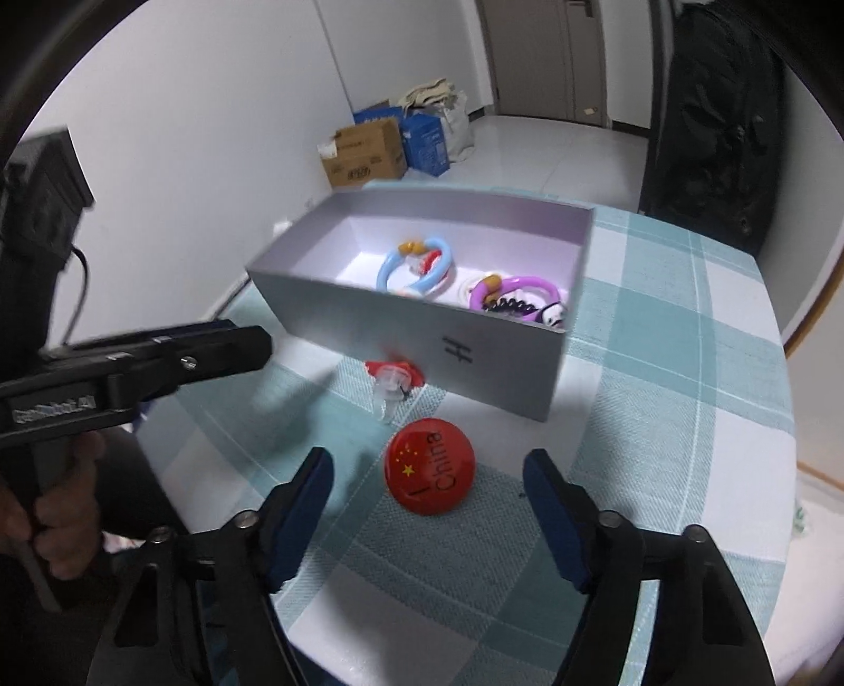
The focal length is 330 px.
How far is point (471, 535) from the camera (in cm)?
12.2
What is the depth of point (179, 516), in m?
0.144
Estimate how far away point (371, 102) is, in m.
1.076
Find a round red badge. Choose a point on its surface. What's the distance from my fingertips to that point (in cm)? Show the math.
Where the fingertips would meet: pixel (432, 456), depth: about 12.9 cm
Round red badge: pixel (429, 460), depth: about 13.3 cm
Ahead = object depth - fingertip depth = 13.3 - 12.9 = 0.4 cm
Right of the fingertips: about -0.1 cm
Down from the fingertips: about 0.3 cm
Straight-line distance = sqrt(ahead^2 + right^2 + down^2) = sqrt(0.4^2 + (-0.1)^2 + 0.3^2) = 0.5 cm
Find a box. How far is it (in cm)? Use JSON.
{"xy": [323, 313], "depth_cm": 16.2}
